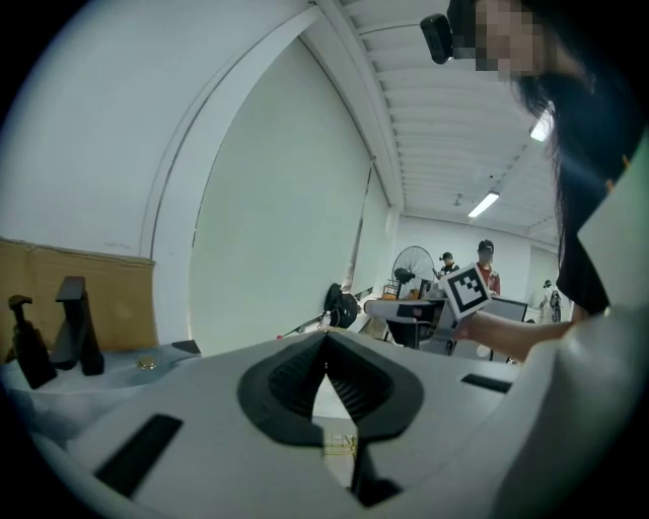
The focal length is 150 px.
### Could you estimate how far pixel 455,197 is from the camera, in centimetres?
246.4 cm

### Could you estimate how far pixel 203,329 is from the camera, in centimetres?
48.1 cm

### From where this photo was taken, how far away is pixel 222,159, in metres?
0.451 m

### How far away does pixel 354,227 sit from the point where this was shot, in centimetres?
174.6 cm

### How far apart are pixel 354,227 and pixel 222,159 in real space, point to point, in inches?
58.5 in

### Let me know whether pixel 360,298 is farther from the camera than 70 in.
yes

